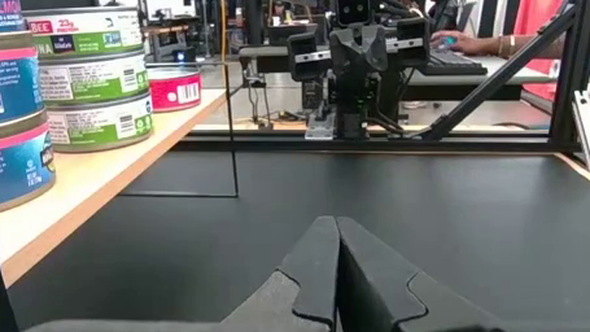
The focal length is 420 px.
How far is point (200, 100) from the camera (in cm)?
45.9
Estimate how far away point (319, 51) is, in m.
0.601
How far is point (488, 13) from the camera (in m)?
5.482
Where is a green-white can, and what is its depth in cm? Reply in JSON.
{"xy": [91, 127], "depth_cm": 29.7}
